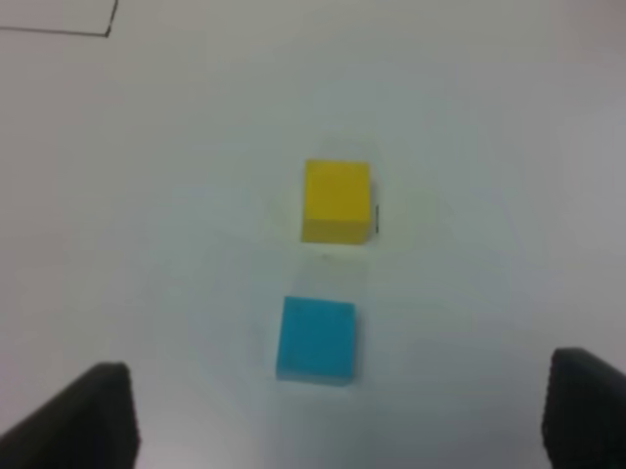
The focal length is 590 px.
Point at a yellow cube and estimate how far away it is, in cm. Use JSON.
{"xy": [337, 200], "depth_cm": 33.5}
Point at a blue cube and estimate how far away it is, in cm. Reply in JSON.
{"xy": [315, 338], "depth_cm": 30.5}
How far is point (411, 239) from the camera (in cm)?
37.0
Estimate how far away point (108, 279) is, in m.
0.35
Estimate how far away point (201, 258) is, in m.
0.36
